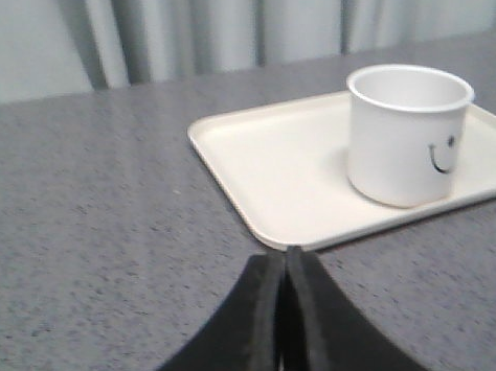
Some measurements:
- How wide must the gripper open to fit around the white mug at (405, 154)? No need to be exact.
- Roughly 8 cm.
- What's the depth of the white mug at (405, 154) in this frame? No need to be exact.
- Roughly 38 cm.
